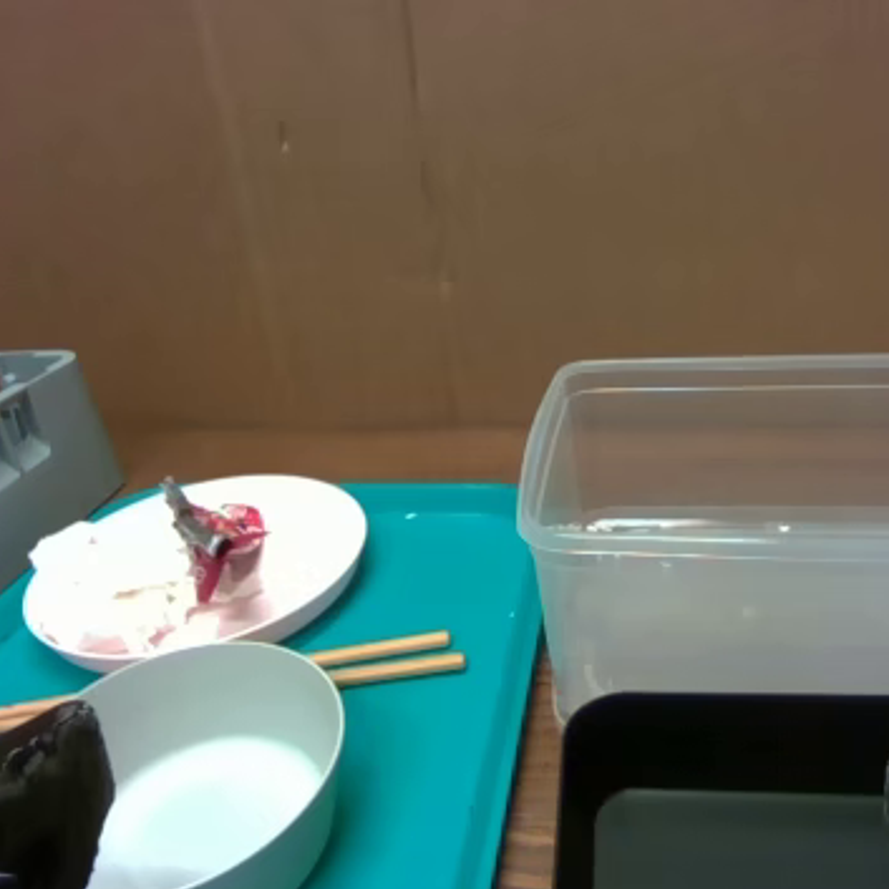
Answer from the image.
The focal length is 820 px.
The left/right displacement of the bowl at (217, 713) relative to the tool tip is 12 cm left.
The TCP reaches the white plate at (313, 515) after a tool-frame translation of 11 cm left, 17 cm down and 36 cm forward.
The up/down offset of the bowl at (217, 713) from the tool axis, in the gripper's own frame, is 17 cm down.
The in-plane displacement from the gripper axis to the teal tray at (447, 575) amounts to 3 cm left and 18 cm down.
